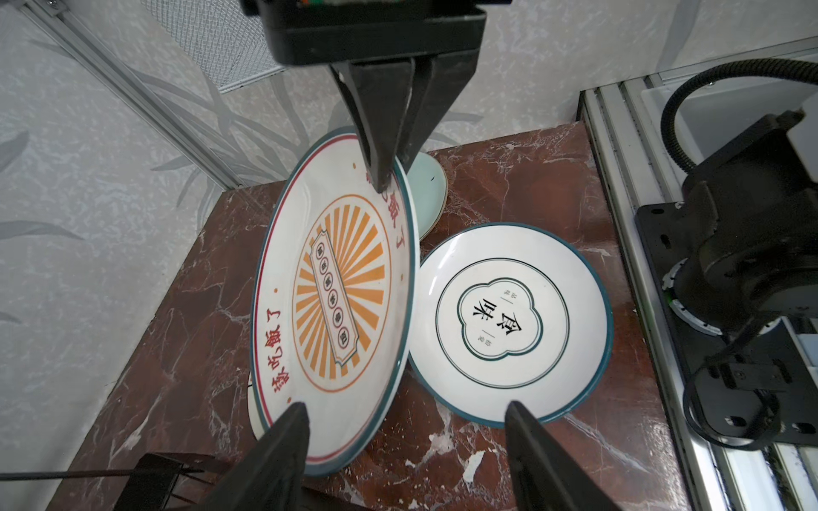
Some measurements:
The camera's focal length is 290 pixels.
Toward which side of the frame must the sunburst plate at x=336, y=287 be moved to get to the green-emblem plate at x=510, y=323? Say left or right. -> right
Would the fingertips overshoot the level of the green-emblem plate at x=510, y=323 were the gripper moved 8 cm forward along its axis? Answer yes or no. -> no
If the green-emblem plate at x=510, y=323 were pushed to the sunburst plate at x=336, y=287, would it move closer to the viewer or farther from the viewer? -> closer
